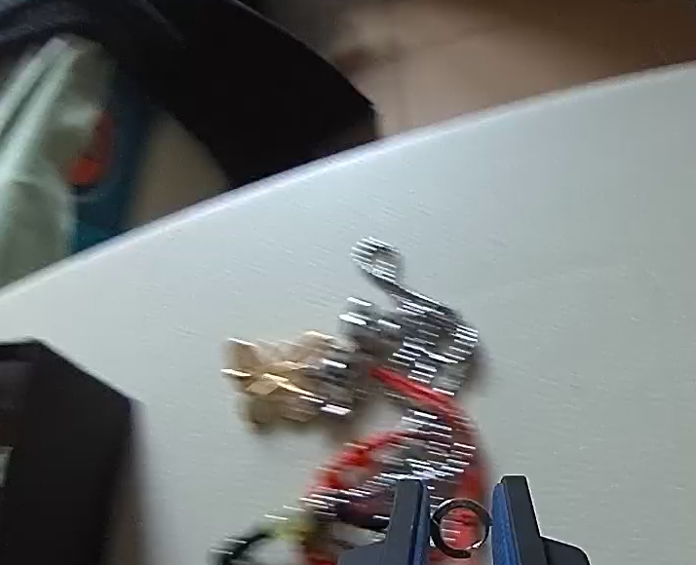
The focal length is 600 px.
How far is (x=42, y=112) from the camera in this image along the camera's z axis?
1.591 ft

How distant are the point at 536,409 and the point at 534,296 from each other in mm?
39

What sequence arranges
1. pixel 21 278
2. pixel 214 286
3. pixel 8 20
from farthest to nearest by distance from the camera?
pixel 8 20, pixel 21 278, pixel 214 286

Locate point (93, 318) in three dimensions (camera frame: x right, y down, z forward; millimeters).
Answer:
(-126, 14, 276)

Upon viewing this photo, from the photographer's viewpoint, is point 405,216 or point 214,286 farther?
point 214,286

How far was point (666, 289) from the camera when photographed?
17.1 centimetres

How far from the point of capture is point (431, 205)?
22.7 centimetres

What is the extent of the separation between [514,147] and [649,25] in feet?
2.75

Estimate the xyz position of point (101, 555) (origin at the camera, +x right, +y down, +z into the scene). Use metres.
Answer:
(-0.100, 0.101, 0.202)

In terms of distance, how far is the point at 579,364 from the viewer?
0.17 m

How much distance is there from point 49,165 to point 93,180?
0.08 meters

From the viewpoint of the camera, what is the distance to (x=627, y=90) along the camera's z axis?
218 mm

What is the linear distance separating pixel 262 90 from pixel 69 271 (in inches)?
21.52

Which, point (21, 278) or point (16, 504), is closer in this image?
point (16, 504)

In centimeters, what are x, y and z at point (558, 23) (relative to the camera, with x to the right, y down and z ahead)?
(34.0, -45.4, 92.0)

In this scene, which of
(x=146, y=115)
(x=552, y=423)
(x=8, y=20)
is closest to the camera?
(x=552, y=423)

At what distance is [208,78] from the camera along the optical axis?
2.321 ft

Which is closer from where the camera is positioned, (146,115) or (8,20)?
(8,20)

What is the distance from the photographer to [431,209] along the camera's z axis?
0.741ft

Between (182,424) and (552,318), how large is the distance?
0.466ft

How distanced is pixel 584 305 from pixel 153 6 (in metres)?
0.63

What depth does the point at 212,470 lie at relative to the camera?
207 millimetres

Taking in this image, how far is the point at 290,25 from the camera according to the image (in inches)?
47.96
